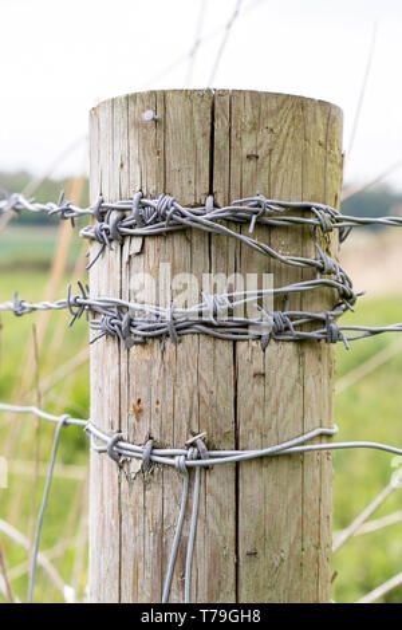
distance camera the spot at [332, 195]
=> 488 millimetres.
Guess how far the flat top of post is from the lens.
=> 458 millimetres.
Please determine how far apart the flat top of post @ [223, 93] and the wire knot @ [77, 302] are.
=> 128 millimetres.
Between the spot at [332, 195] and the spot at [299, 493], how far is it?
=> 148 millimetres.
